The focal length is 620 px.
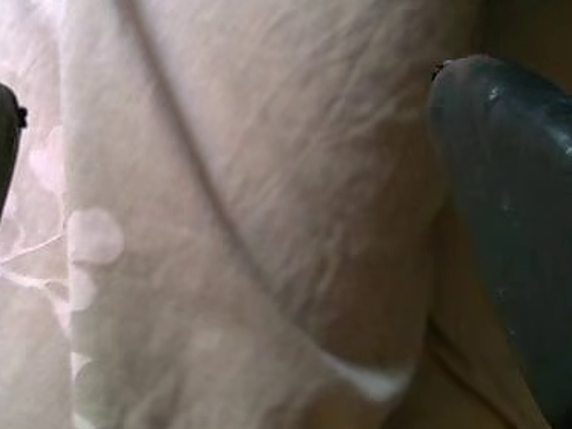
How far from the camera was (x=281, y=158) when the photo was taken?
6.94 inches

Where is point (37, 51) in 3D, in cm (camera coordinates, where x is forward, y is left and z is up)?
(19.3, 8.4, 5.5)

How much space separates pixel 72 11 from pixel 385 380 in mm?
157

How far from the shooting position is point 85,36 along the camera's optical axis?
0.194m

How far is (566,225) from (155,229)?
0.113m

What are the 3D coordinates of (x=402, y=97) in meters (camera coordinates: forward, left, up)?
(0.196, -0.037, 0.038)

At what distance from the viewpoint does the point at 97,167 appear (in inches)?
6.66

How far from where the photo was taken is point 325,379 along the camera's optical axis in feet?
0.522

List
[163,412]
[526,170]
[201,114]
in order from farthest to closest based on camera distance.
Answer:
1. [201,114]
2. [163,412]
3. [526,170]

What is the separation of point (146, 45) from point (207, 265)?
81 millimetres

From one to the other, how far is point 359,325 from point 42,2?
0.155 meters

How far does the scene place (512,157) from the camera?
80 millimetres

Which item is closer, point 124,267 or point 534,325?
point 534,325

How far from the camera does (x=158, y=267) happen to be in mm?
158

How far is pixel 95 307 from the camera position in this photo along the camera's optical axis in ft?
0.497

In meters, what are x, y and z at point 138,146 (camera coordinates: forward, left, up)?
(0.174, 0.043, 0.020)

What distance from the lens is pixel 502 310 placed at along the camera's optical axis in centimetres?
8.6

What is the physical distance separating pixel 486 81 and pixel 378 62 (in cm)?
11.5

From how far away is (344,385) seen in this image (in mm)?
162

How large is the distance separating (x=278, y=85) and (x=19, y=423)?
0.119m

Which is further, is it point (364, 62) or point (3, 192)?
point (364, 62)

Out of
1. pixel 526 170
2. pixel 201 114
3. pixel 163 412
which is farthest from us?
pixel 201 114

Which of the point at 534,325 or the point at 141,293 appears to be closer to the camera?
the point at 534,325
